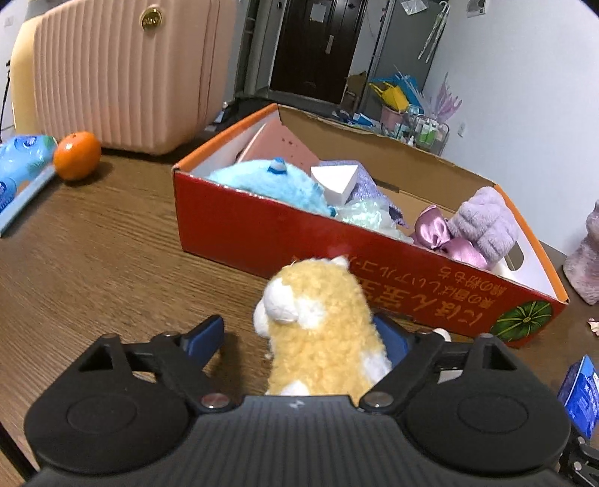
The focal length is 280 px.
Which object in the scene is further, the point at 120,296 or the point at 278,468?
the point at 120,296

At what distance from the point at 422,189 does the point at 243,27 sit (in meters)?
3.279

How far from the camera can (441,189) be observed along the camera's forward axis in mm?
343

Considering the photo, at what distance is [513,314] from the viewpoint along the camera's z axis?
167 millimetres

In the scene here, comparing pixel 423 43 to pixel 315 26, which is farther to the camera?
pixel 315 26

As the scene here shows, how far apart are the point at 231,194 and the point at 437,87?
2397 millimetres

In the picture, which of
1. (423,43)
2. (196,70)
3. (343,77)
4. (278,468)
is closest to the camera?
(278,468)

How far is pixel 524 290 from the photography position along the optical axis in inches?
5.89

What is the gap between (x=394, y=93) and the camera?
77.07 inches

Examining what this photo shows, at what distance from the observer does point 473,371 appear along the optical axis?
6.7 cm

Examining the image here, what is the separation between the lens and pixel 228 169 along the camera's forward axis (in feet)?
0.557

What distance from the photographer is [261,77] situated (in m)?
3.562

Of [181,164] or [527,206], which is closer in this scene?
[181,164]

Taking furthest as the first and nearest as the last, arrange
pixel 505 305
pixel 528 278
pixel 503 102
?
pixel 503 102
pixel 528 278
pixel 505 305

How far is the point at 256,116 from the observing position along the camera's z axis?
269 millimetres

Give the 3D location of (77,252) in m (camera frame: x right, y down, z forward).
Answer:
(-0.183, 0.002, 0.180)

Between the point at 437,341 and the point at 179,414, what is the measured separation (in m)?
0.089

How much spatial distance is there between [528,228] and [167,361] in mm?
338

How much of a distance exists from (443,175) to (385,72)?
8.197ft

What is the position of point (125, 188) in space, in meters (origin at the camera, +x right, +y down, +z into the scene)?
(-0.183, -0.065, 0.252)

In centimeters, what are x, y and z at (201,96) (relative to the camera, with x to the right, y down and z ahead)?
(-11.6, -18.5, 28.7)

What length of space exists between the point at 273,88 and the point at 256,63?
99.3 cm

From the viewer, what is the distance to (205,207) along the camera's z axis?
0.170m
